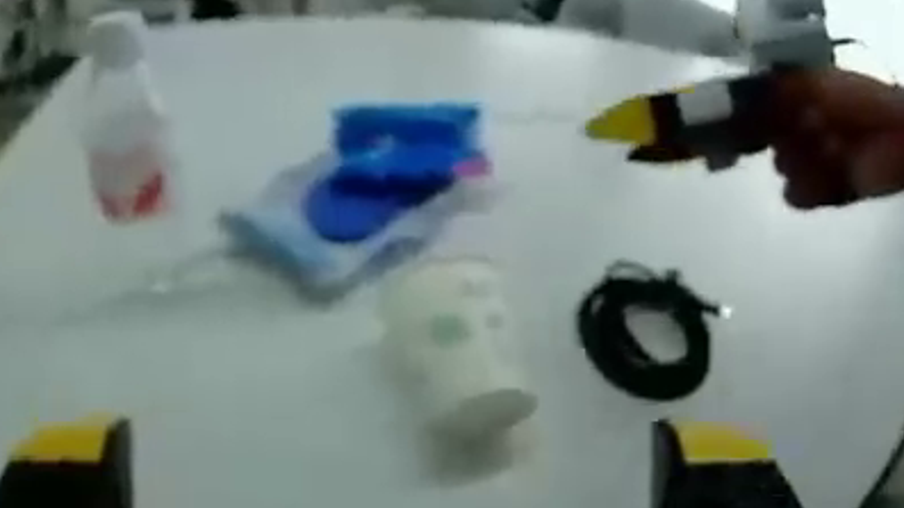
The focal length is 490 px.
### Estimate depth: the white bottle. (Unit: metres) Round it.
~0.23 meters

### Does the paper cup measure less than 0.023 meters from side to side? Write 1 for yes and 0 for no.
0

